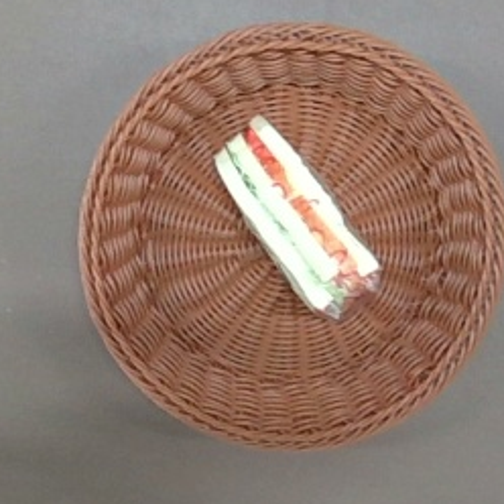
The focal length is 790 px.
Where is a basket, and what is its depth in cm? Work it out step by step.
Pixel: (167, 285)
Edge pixels: (197, 428), (389, 45)
Span in the image = √((389 - 197)² + (428 - 45)²) = 428 px
Real span ≈ 29.1 cm
Distance from the camera = focal length × real span / span in the image = 790 × 29.1 / 428 = 53.7 cm
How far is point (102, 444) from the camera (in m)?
0.630
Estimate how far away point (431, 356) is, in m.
0.562
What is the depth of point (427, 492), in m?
0.633
